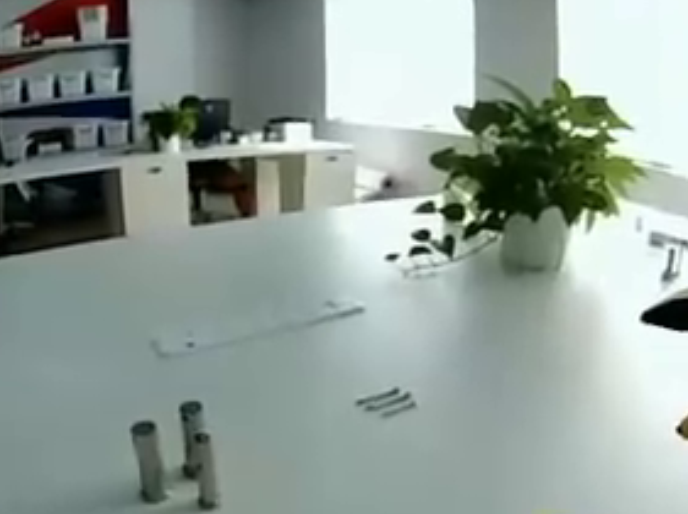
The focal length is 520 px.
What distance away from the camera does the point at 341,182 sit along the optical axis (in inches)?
152.61

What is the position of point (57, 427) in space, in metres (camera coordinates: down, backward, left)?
(0.161, -0.418, 0.268)

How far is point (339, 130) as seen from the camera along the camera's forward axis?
4.720 meters

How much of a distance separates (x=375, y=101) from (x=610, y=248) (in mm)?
3383

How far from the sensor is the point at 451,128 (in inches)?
142.85

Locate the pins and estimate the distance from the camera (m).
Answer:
(150,463), 0.338 m

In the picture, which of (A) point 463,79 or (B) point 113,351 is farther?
(A) point 463,79

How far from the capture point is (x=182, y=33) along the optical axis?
540.2cm

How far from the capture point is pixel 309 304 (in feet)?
2.483

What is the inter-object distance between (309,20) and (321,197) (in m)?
2.190

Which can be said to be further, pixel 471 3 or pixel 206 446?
pixel 471 3

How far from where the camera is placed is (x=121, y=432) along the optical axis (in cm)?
42.4

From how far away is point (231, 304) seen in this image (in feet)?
2.441

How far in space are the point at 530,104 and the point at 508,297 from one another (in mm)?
377

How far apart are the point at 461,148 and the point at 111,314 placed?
3.192 meters

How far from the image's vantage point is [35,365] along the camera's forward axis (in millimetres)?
525

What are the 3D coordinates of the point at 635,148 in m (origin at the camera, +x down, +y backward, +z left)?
(-0.584, -2.362, -1.538)
